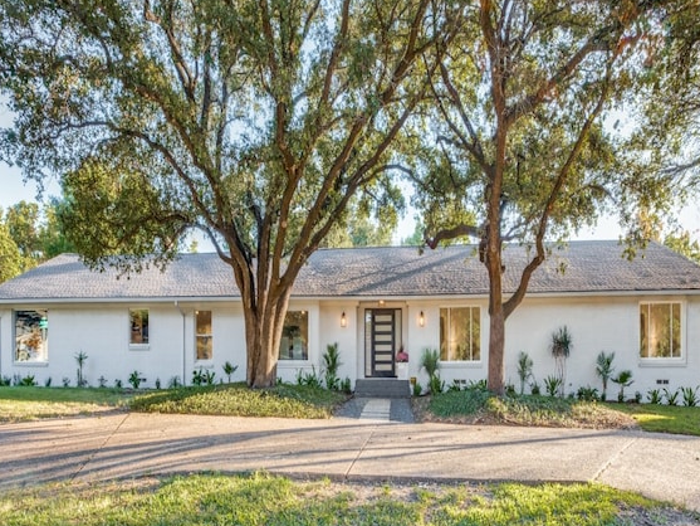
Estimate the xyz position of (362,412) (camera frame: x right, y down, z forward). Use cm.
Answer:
(28, 328, 1048)

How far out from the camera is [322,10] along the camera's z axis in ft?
32.0

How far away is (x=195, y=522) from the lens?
166 inches

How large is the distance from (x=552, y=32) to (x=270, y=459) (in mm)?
8271

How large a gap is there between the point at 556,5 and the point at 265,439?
8.18 meters

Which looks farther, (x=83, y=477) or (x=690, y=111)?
(x=690, y=111)

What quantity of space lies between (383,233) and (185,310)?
6.34 metres

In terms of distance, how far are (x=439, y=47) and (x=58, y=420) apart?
32.5ft

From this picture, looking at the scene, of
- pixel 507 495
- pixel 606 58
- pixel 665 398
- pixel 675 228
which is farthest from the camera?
pixel 665 398

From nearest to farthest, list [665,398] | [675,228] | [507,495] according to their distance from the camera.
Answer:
[507,495], [675,228], [665,398]

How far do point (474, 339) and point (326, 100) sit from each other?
26.6 ft

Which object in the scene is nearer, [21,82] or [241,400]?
[21,82]

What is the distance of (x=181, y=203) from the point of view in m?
10.9

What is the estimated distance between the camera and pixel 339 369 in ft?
44.9

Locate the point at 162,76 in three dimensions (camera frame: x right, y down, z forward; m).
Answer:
(-3.54, -3.53, 9.02)

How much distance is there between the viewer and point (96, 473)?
18.9 feet

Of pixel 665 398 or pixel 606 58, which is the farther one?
pixel 665 398

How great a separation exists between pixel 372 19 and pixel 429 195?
13.7ft

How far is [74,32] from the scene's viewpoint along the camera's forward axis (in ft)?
26.9

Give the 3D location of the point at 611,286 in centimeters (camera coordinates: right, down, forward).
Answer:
(708, 63, 1268)

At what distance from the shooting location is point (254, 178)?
32.0ft

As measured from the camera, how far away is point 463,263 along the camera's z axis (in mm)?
15125

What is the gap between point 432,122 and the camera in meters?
11.2
